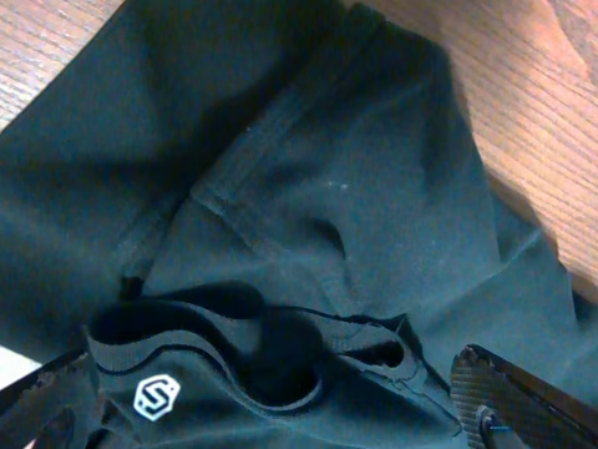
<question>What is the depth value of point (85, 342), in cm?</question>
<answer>17.1 centimeters</answer>
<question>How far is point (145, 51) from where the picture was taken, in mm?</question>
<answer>139 millimeters</answer>
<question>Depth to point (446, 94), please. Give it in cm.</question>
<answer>15.5 centimeters</answer>
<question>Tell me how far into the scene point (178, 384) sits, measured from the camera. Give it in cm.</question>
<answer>17.6 centimeters</answer>
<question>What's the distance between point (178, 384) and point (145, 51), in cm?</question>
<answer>13.7 centimeters</answer>
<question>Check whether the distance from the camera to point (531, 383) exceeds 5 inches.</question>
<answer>no</answer>
